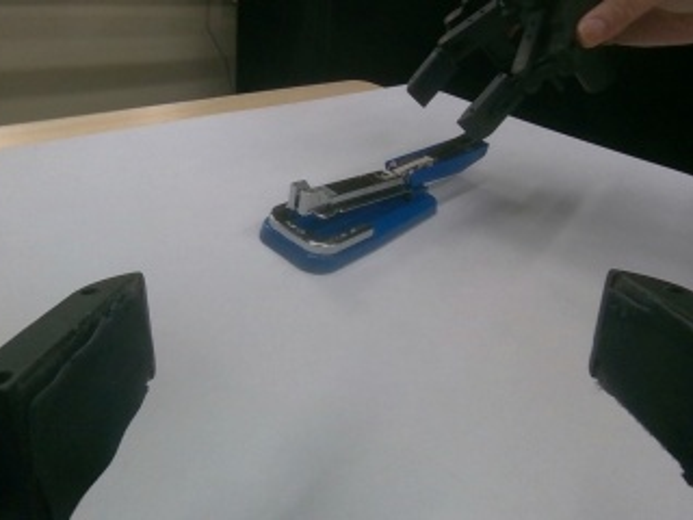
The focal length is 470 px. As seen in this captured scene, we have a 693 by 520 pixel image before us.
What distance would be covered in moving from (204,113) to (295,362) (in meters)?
0.369

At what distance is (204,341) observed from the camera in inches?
8.39

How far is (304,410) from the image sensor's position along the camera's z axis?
192mm

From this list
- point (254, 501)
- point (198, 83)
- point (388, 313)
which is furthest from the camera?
point (198, 83)

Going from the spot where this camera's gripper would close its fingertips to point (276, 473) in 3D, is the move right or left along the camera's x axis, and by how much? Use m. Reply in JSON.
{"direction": "left", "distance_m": 0.029}

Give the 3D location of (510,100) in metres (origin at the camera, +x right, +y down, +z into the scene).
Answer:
(0.112, -0.110, 0.330)

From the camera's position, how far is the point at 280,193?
1.115ft

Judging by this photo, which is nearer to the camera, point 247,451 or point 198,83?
point 247,451

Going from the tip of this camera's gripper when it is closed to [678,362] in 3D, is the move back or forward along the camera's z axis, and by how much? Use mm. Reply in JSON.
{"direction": "back", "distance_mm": 37}

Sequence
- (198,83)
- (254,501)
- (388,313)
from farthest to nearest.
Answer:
(198,83), (388,313), (254,501)

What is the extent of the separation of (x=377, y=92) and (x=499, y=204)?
0.289m

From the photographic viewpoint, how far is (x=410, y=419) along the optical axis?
0.199 meters

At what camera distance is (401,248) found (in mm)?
308

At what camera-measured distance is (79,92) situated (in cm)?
121.4

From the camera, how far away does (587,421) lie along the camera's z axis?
8.48 inches

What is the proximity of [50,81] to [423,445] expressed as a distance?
135.3 cm

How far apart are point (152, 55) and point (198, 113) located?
1.000 metres

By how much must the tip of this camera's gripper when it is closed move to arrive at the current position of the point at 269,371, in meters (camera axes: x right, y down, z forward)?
(-0.038, 0.041, 0.092)

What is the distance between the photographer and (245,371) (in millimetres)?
203

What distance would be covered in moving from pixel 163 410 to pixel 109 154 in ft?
0.781

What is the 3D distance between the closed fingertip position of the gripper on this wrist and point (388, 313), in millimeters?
142

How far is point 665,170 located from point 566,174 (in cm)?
15.6

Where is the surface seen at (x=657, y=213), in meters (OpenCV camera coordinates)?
(0.276, -0.042, 0.430)

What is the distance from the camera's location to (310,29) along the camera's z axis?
3.665 ft

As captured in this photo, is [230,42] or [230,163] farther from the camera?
[230,42]

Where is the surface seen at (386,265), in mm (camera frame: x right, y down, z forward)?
(24, 3, 290)

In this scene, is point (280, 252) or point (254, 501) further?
point (280, 252)
